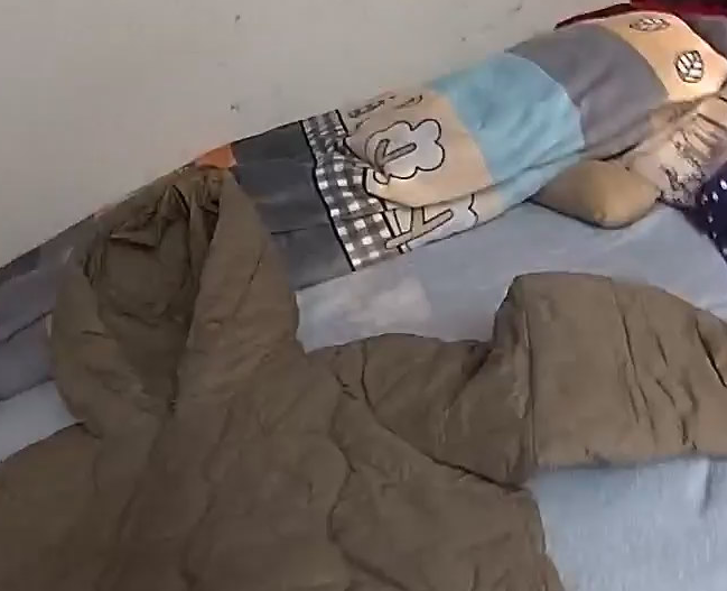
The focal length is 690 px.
Between the spot at pixel (534,256) and the spot at pixel (536,571), the one that lies farther from the camera is the spot at pixel (534,256).
The camera sees the spot at pixel (683,163) at a depth of 74.5 cm.
As far as I can tell, the spot at pixel (72,556) is 36.9 cm from the camera.
